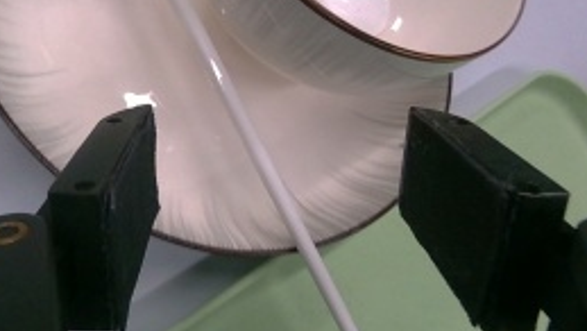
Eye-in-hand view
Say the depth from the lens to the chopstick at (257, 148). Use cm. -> 17.3 centimetres.
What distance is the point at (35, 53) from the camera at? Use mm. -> Its depth is about 145 millimetres.
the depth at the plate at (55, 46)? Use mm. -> Close to 152 millimetres.
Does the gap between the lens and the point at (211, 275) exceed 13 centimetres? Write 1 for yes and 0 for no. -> 1
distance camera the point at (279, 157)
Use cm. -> That's 18.2 centimetres.
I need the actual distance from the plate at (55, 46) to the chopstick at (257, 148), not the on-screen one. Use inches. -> Roughly 3.0 inches in a straight line.
